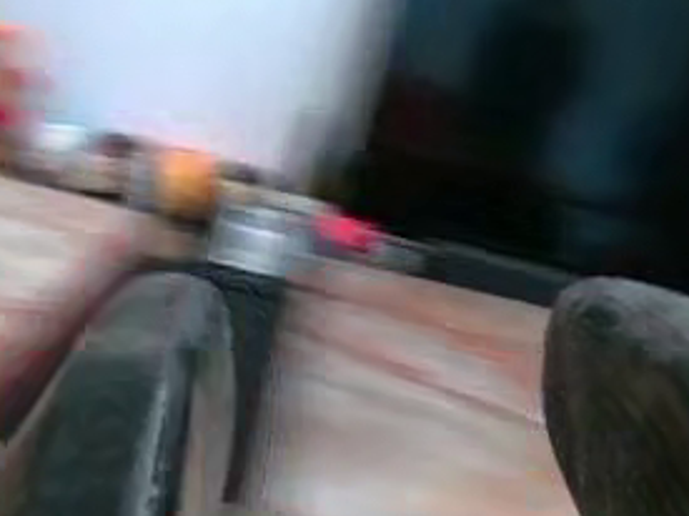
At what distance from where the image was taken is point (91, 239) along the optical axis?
0.744 m

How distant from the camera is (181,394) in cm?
6.9

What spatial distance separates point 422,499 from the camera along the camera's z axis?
43.4 centimetres

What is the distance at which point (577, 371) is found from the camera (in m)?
0.090

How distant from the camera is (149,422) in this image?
6.4 centimetres

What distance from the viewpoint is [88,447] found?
2.44 inches
